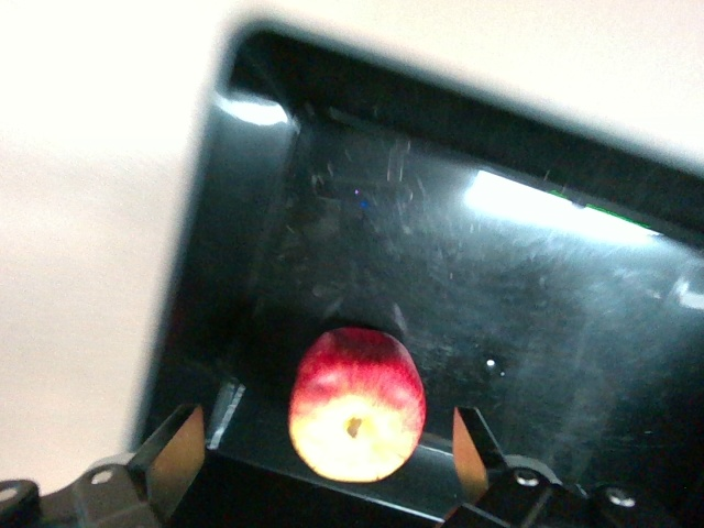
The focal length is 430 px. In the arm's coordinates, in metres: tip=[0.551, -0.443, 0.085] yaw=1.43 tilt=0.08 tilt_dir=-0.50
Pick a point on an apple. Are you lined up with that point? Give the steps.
Apple: pixel (358, 396)
Spot straight below the gripper: (333, 402)
Error right in the image ≈ 0.012 m
Error up in the image ≈ 0.003 m
Image right, in the arm's axes = (cos(yaw), sin(yaw)) = (cos(1.43), sin(1.43)) = (0.140, 0.990)
Image up, in the arm's axes = (-sin(yaw), cos(yaw)) = (-0.990, 0.140)
Move = error right * image right + error up * image up = 0.012 * (0.140, 0.990) + 0.003 * (-0.990, 0.140) = (-0.001, 0.012) m
New position = tip + move = (0.551, -0.443) + (-0.001, 0.012) = (0.550, -0.431) m
Distance to move = sqrt((-0.001)^2 + 0.012^2) = 0.012 m
Lined up (within 0.02 m)? 0.012 < 0.02, so yes
